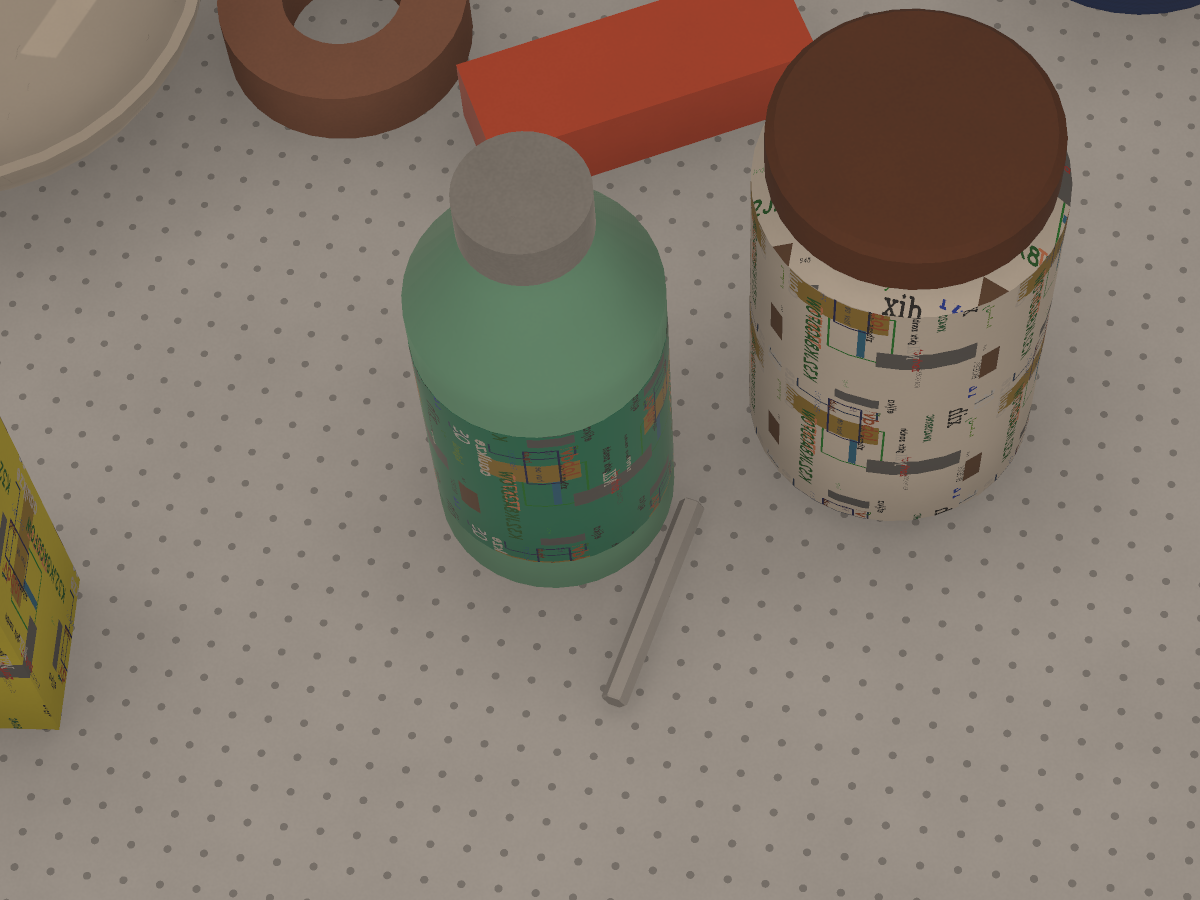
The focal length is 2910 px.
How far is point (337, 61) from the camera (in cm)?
76.1
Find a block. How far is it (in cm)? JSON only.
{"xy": [638, 78], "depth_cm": 74.9}
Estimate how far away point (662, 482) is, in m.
0.698
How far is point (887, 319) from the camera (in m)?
0.621
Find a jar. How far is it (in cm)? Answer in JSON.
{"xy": [903, 260], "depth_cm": 60.5}
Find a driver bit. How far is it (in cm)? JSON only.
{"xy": [652, 603], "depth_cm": 70.2}
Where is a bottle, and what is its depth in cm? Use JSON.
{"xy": [542, 366], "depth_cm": 62.2}
